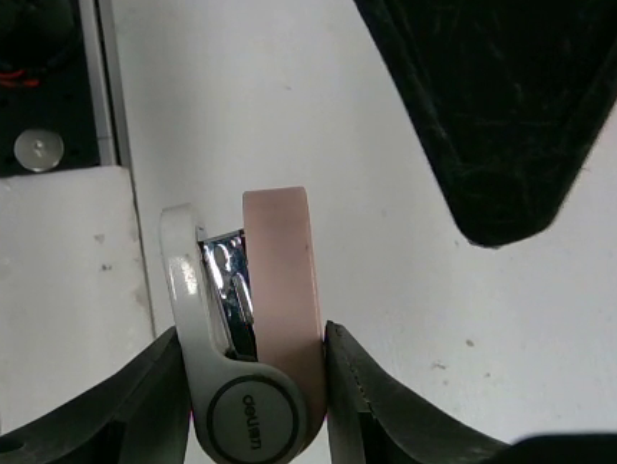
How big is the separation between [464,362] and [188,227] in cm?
30.1

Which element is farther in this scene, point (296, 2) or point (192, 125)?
point (296, 2)

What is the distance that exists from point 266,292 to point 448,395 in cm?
28.4

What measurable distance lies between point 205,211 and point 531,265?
236 millimetres

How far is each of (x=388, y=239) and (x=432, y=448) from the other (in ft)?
1.093

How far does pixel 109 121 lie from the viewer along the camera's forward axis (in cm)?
37.9

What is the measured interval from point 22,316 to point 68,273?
0.037 metres

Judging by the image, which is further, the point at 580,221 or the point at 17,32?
the point at 580,221

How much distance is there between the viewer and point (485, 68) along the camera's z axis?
0.077 metres

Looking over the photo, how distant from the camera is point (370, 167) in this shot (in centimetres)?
41.2

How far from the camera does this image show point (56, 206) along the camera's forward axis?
355 millimetres

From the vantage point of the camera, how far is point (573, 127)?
0.076 meters

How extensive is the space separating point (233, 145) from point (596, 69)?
1.101ft

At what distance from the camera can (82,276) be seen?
1.138ft

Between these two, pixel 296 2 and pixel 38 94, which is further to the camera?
pixel 296 2

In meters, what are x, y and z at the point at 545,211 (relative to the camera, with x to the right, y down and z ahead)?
(0.033, -0.003, 0.081)

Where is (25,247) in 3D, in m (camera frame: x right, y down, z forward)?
(-0.177, 0.010, 0.344)

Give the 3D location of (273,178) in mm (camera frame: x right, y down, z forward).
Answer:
(-25, -36, 394)

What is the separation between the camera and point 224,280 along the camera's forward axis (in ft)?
0.435

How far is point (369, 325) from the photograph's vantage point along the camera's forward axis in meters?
0.379

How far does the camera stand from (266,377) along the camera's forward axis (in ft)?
0.415

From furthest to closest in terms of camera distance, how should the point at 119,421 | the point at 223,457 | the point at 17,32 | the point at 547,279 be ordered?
the point at 547,279, the point at 17,32, the point at 223,457, the point at 119,421

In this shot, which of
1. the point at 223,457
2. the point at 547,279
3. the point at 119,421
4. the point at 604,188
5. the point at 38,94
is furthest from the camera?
the point at 604,188
